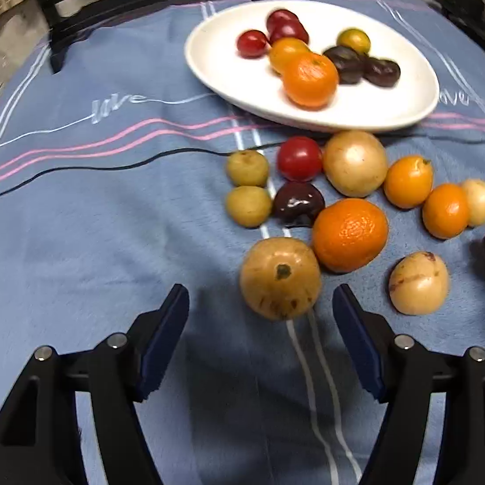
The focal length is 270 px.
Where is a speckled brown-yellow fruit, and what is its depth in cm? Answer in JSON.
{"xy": [280, 273], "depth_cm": 13.4}
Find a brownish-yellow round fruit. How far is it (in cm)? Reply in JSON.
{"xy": [419, 283], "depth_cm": 13.1}
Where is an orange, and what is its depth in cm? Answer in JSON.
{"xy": [348, 235], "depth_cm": 13.4}
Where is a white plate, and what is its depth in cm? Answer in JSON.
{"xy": [248, 83], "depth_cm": 22.6}
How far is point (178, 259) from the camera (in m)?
0.16
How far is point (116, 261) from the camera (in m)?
0.16
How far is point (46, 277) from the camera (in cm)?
14.8
